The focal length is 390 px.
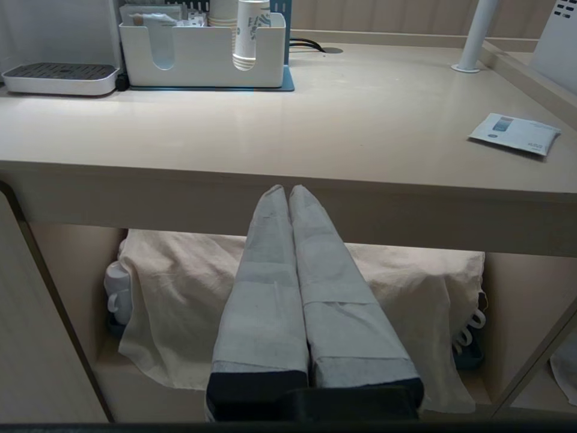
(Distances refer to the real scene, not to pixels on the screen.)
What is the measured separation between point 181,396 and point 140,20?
2.395ft

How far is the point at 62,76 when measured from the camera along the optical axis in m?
0.641

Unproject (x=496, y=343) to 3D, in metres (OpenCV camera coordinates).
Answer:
(0.407, 0.249, 0.794)

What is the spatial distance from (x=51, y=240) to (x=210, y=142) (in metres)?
0.310

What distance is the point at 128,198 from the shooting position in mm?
496

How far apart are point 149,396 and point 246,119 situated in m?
0.633

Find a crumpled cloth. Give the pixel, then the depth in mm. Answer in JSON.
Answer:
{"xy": [169, 288], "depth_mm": 774}

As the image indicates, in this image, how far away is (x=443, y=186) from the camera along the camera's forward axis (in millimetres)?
479

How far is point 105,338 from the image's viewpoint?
2.676 feet

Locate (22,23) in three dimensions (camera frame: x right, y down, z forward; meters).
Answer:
(-0.474, -0.345, 0.655)

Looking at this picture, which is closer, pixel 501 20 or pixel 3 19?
pixel 3 19

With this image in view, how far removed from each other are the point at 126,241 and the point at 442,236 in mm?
624

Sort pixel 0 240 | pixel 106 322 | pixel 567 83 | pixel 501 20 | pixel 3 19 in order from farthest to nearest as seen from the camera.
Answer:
pixel 501 20
pixel 106 322
pixel 567 83
pixel 3 19
pixel 0 240

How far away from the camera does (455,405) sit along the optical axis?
79.2 cm

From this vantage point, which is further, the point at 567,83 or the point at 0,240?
the point at 567,83

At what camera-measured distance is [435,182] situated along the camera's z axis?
483mm

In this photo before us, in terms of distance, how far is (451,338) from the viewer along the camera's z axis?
81.7cm

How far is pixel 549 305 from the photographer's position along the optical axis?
660mm
